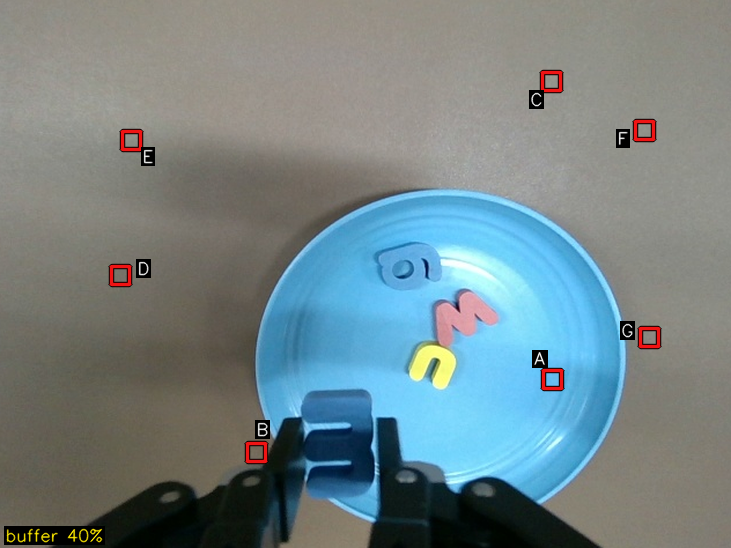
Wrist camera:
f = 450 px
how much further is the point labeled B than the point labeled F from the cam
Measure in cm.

Approximately 5cm.

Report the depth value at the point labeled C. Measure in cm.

Depth: 23cm.

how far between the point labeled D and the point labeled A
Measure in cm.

Approximately 26cm.

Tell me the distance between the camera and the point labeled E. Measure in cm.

Somewhere near 24cm.

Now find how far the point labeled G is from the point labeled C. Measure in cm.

Approximately 15cm.

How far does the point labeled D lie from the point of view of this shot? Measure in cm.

Somewhere near 26cm.

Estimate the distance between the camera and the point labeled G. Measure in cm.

I'd say 25cm.

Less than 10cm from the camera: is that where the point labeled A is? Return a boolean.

False

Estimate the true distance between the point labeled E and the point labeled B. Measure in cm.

Approximately 20cm.

